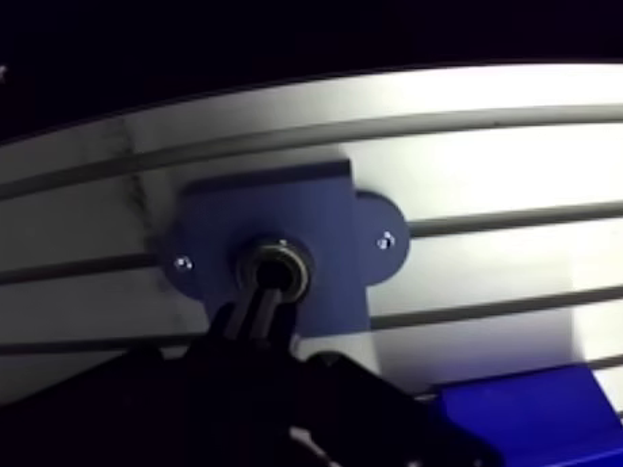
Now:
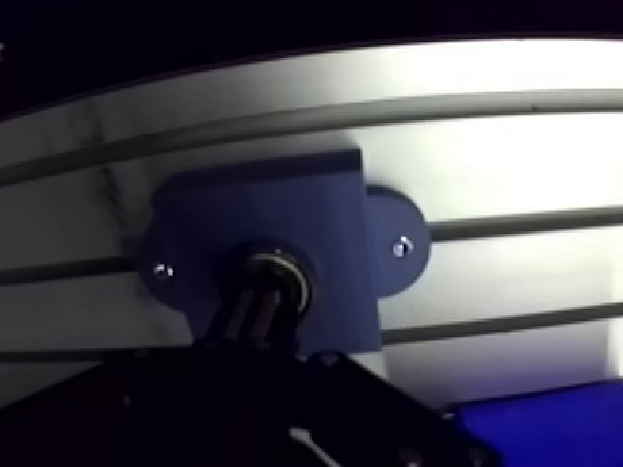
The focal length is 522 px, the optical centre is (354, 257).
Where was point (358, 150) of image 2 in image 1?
[348, 161]
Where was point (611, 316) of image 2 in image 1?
[574, 303]
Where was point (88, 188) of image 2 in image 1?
[118, 193]
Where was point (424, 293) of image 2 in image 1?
[406, 282]
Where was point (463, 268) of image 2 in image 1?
[439, 261]
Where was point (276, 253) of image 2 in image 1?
[282, 244]
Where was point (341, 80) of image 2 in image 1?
[334, 103]
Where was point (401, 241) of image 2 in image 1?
[385, 237]
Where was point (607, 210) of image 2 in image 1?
[565, 210]
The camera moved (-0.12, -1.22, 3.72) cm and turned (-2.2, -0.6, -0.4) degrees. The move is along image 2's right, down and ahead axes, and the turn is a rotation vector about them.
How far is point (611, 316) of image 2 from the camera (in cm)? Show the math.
Match in image 1: (574, 303)
Lens distortion: too large to triangulate
Estimated depth ≈ 22.7 cm
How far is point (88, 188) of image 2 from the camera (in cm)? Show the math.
Match in image 1: (118, 193)
Lens distortion: too large to triangulate
Estimated depth ≈ 19.4 cm
